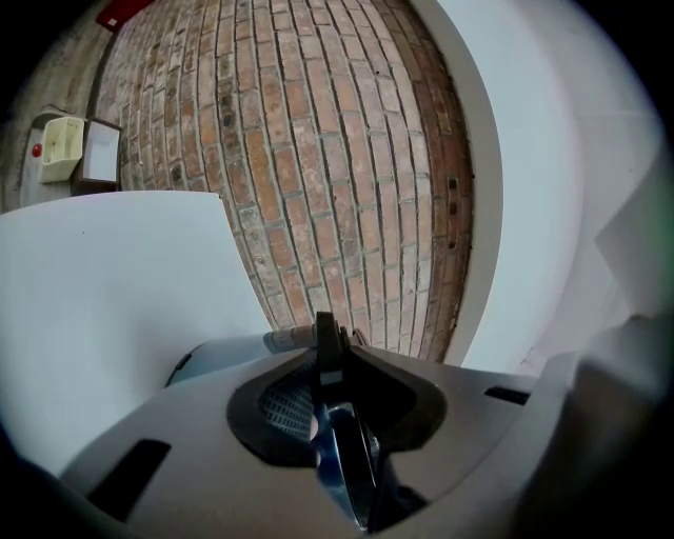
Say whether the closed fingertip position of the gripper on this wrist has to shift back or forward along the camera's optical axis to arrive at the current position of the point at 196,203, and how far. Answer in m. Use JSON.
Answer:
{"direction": "forward", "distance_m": 0.105}

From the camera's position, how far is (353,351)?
0.313 feet

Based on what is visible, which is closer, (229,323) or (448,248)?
(229,323)

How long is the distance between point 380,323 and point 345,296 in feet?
0.587

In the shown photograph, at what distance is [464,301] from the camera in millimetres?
498

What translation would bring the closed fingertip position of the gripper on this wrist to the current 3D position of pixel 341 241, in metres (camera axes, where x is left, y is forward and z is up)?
(-0.012, 0.298, 0.123)

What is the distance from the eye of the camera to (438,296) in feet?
1.720

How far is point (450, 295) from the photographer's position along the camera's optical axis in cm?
53.2

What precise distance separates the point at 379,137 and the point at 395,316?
1.796 feet

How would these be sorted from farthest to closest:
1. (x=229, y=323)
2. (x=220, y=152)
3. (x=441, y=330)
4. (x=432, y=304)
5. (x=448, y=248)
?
(x=441, y=330), (x=432, y=304), (x=448, y=248), (x=220, y=152), (x=229, y=323)

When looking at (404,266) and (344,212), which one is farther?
(404,266)

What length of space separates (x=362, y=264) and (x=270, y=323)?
1.103 feet

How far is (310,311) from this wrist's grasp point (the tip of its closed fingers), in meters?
0.374

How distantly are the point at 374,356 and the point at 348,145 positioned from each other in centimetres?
42.5

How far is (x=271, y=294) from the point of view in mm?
431

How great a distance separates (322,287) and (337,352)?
352mm

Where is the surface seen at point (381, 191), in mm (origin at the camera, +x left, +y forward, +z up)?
(-122, 376, 198)

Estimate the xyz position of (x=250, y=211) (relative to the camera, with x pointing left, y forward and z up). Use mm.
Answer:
(204, 350, 140)

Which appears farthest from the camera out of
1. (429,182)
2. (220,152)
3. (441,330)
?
(441,330)

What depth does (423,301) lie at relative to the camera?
52.3 centimetres

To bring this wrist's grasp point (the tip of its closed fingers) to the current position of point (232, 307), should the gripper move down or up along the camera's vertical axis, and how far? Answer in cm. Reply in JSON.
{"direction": "down", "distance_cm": 2.7}

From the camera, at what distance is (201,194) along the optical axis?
22.9 cm

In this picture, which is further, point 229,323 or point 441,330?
point 441,330

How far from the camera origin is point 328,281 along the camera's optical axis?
441 millimetres

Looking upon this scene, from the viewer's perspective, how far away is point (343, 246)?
413 millimetres

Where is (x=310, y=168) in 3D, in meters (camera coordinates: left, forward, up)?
(0.056, 0.337, 0.234)

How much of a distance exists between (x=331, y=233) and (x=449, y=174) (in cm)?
40.3
